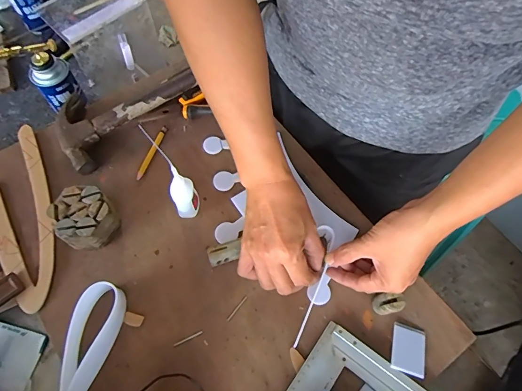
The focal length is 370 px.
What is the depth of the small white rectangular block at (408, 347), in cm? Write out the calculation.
Edges: (410, 326), (407, 374)
Physical span across the view ≈ 5.8 cm
Apparent span = √((410 − 407)² + (374 − 326)²) = 48 px
Distance = focal length × physical span / apparent span = 370 × 5.8 / 48 = 44.7 cm
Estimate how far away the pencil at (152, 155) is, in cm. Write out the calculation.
Edges: (165, 127), (136, 180)
Physical span across the view ≈ 9.0 cm
Apparent span = √((165 − 136)² + (180 − 127)²) = 60 px
Distance = focal length × physical span / apparent span = 370 × 9.0 / 60 = 55.5 cm
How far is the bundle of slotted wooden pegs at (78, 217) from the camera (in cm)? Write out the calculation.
Edges: (49, 216), (118, 217)
Physical span across the view ≈ 9.1 cm
Apparent span = √((118 − 49)² + (217 − 216)²) = 69 px
Distance = focal length × physical span / apparent span = 370 × 9.1 / 69 = 48.8 cm
